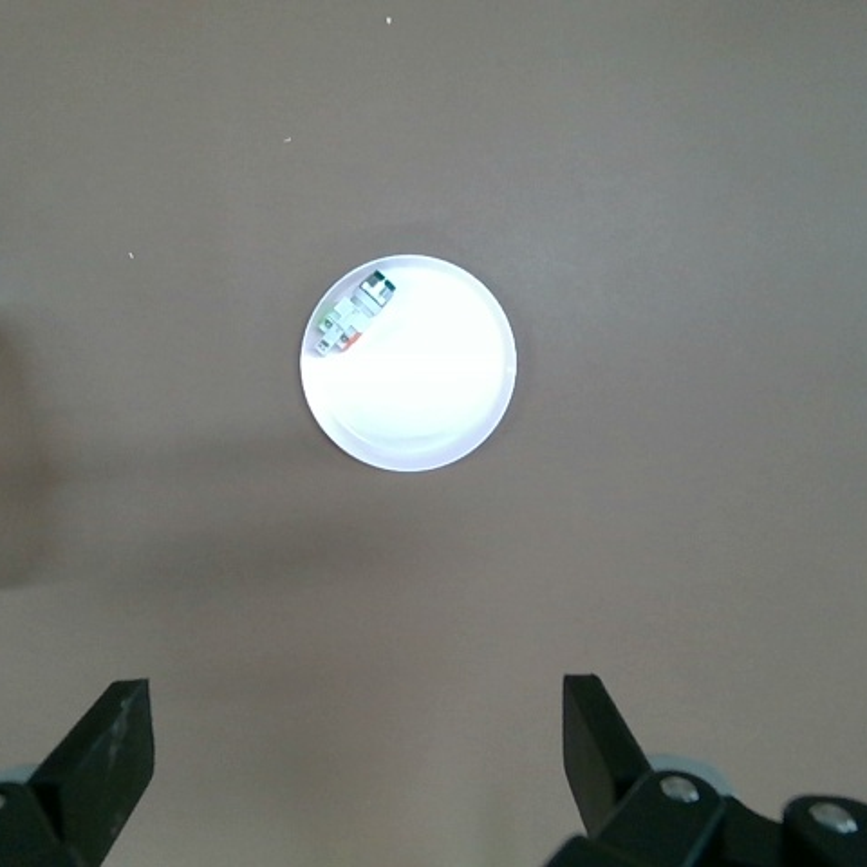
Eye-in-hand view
I'm about to grab the plate. How wide is it?
1: 28.6 centimetres 2: 18.4 centimetres
2
What's the camera's distance to the plate?
1: 29.5 centimetres 2: 61.3 centimetres 3: 14.2 centimetres 4: 6.8 centimetres
2
